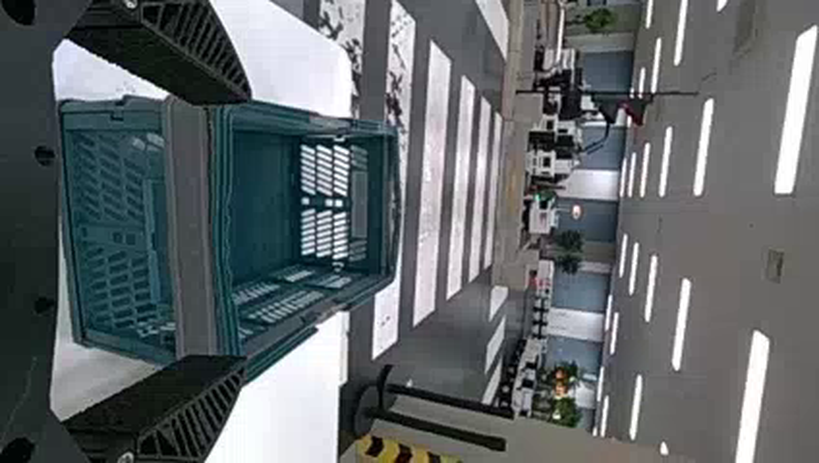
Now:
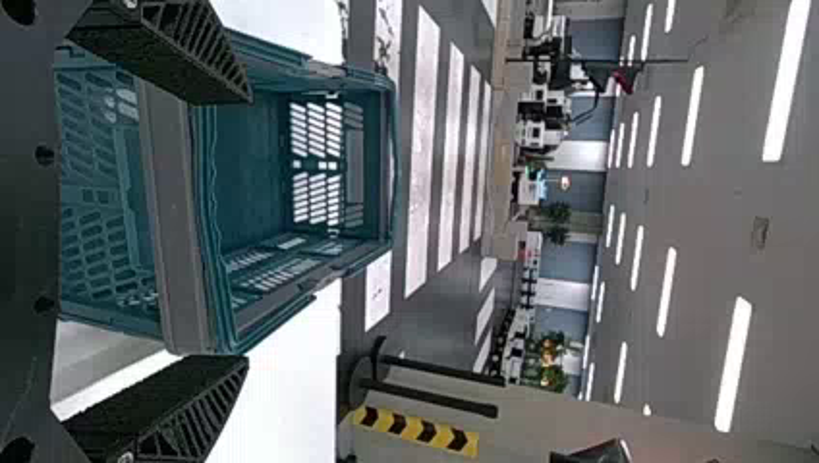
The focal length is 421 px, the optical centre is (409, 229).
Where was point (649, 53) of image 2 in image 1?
[660, 85]
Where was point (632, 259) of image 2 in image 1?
[646, 289]
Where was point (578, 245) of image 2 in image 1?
[591, 275]
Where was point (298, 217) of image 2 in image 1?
[305, 250]
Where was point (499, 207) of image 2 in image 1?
[509, 236]
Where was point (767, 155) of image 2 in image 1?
[779, 188]
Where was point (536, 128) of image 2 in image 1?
[546, 157]
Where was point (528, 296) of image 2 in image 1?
[540, 325]
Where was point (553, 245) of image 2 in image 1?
[565, 275]
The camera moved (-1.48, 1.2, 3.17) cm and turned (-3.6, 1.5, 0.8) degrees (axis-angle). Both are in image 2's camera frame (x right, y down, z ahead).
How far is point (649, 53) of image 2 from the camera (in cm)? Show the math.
Same point in image 1: (660, 85)
Lens distortion: small
Corrected for the turn = (660, 85) rotated by (3.6, -1.5, -0.8) degrees = (649, 54)
Shift in y = 54 − 53 = 1 px, too small to triangulate
Depth ≈ 849.8 cm
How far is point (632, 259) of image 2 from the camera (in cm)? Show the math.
Same point in image 1: (646, 289)
Lens distortion: small
Corrected for the turn = (646, 289) rotated by (3.6, -1.5, -0.8) degrees = (631, 258)
Shift in x = 631 − 632 = -1 px, too small to triangulate
Depth ≈ 828.3 cm
